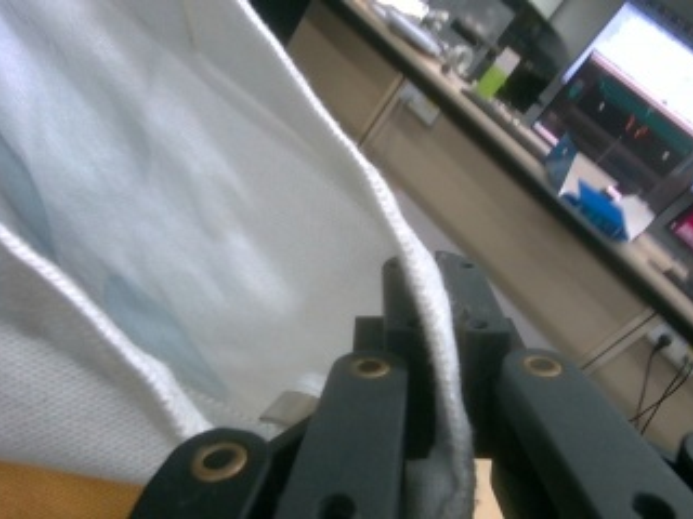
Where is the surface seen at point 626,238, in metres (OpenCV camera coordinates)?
(0.886, -0.065, 1.416)

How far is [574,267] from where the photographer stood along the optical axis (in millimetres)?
1552

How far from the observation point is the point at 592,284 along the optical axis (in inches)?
60.08

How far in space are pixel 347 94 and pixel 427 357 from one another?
197.5 cm

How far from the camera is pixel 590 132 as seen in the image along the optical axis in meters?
1.837

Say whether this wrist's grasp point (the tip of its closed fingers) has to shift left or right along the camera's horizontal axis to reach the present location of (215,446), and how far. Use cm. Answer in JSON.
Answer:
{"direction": "left", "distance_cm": 3.3}

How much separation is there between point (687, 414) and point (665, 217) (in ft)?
2.475

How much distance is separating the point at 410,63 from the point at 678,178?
1.099 m

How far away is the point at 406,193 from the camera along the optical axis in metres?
1.908

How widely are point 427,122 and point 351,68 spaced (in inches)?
15.62

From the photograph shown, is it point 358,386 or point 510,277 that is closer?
point 358,386

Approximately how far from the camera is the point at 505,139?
5.317ft

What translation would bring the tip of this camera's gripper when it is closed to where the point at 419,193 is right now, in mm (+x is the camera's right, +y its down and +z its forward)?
(276, -271, 1760)

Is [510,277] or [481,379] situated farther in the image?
[510,277]

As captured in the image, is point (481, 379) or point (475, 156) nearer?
point (481, 379)

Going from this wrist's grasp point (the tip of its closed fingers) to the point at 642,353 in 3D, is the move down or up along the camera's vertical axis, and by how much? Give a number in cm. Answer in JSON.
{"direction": "down", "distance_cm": 29.9}

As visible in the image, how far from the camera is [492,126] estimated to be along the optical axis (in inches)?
64.89

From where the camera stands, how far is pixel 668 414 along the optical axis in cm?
140.7

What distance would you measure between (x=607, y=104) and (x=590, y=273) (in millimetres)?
741

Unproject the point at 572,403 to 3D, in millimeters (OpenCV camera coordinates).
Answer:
(30, 19, 60)

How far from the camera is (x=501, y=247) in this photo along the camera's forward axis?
1700mm

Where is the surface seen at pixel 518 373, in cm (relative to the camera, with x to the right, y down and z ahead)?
(2.5, 1.7, 6.7)

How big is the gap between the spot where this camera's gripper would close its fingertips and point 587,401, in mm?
54

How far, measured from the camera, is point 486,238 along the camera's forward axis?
173.2cm

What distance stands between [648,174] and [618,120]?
0.799 feet
